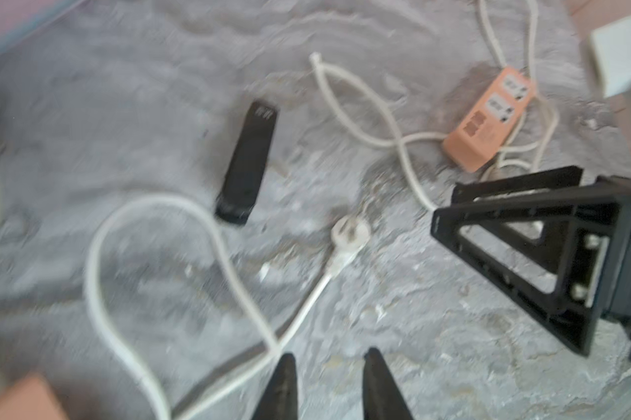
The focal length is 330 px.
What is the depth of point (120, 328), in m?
0.243
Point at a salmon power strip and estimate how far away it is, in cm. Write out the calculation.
Location: (474, 144)
Edges: (474, 106), (509, 134)
Span in the image = sqrt((509 - 474)^2 + (134 - 106)^2) = 45 px
Actual span ≈ 5.1 cm
Distance = focal length * actual span / span in the image = 330 * 5.1 / 45 = 37.4 cm
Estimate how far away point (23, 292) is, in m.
0.229
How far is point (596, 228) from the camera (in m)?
0.133
